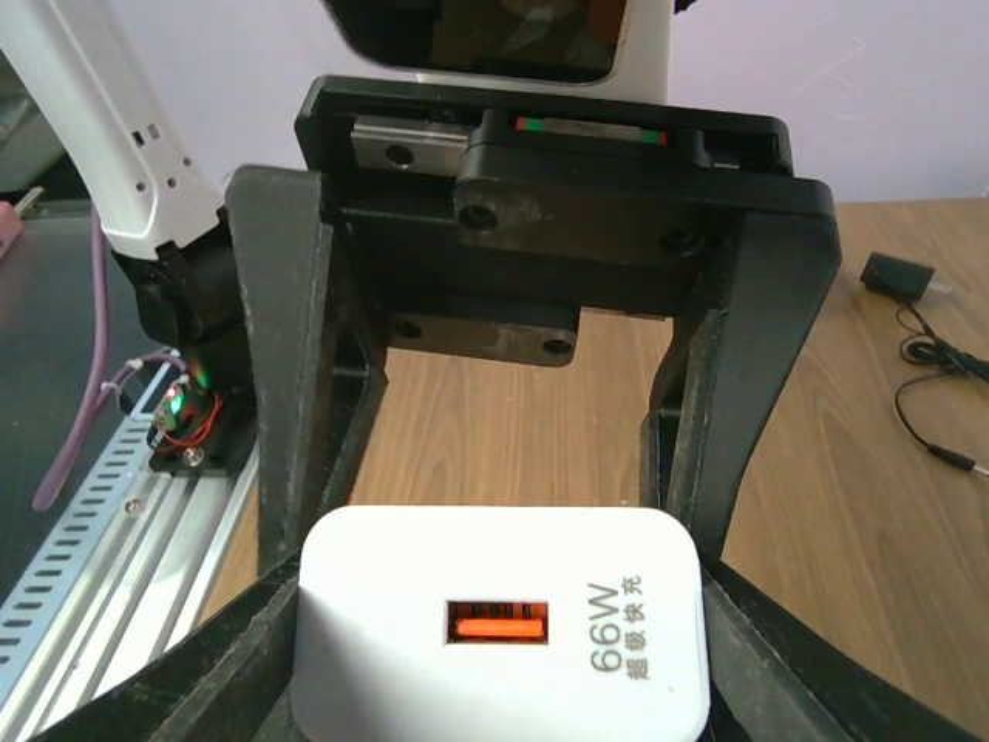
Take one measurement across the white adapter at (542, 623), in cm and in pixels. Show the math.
Physical size: about 5.0 cm
Edges: (299, 623), (702, 623)
Size in pixels = 702 - 299 = 403 px
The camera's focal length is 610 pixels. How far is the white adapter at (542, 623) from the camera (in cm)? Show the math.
Depth = focal length * physical size / size in pixels = 610 * 5.0 / 403 = 7.6 cm
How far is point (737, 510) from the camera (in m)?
0.382
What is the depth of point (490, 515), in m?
0.078
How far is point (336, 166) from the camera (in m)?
0.130
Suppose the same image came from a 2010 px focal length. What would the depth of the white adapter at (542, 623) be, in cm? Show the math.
Depth = focal length * physical size / size in pixels = 2010 * 5.0 / 403 = 24.9 cm
